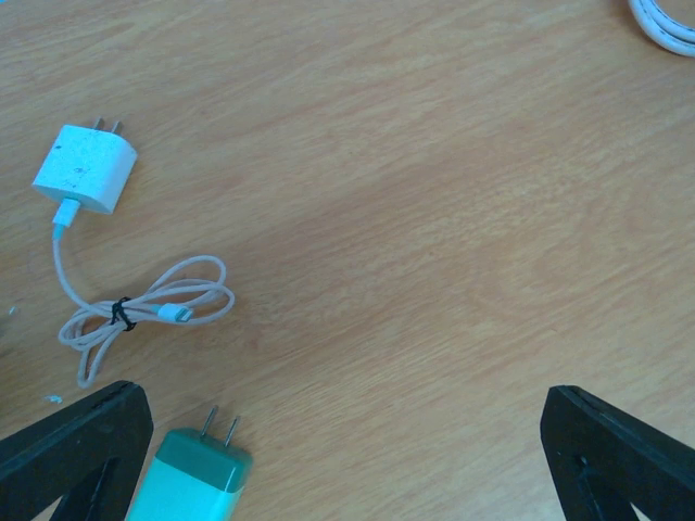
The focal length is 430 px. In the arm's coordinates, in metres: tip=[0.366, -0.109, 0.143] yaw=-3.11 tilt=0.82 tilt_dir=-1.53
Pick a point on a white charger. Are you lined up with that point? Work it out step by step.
White charger: pixel (88, 163)
Spot straight below the gripper: (350, 415)
Error right in the picture: about -0.153 m
Error up in the picture: about 0.133 m
Picture right, in the arm's axes = (cos(yaw), sin(yaw)) = (cos(-3.11), sin(-3.11)) = (-1.000, -0.032)
Picture up, in the arm's axes = (-sin(yaw), cos(yaw)) = (0.032, -1.000)
Move = error right * picture right + error up * picture up = -0.153 * (-1.000, -0.032) + 0.133 * (0.032, -1.000) = (0.157, -0.128) m
Target = tip + move = (0.366, -0.109) + (0.157, -0.128) = (0.523, -0.237) m
Distance to move = sqrt(0.157^2 + (-0.128)^2) = 0.203 m
Lined up (within 0.02 m)? 0.203 >= 0.02, so no
